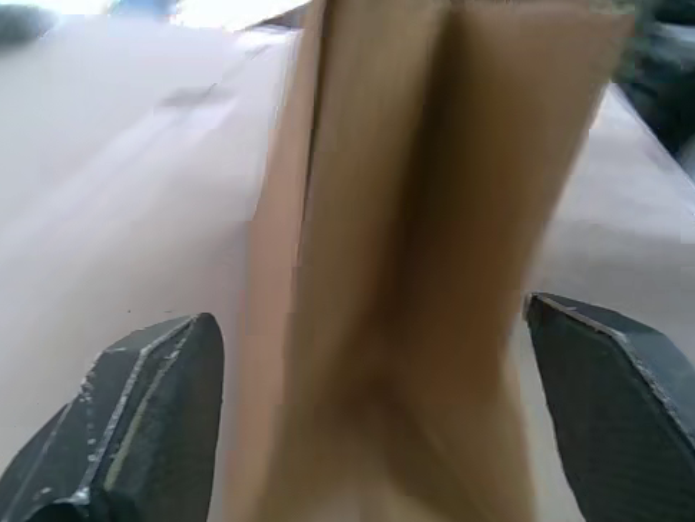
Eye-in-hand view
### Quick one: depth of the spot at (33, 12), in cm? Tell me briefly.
The range from the camera to the spot at (33, 12) is 51.8 centimetres.

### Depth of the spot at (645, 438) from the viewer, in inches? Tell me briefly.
The camera is separated from the spot at (645, 438) by 2.6 inches.

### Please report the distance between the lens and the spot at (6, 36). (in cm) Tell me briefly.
From the lens, the spot at (6, 36) is about 49.9 centimetres away.

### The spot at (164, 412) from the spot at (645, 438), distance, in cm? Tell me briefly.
The distance of the spot at (164, 412) from the spot at (645, 438) is about 5.6 centimetres.

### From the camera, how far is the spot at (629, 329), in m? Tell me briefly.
From the lens, the spot at (629, 329) is about 0.078 metres away.

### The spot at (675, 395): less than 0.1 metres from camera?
yes

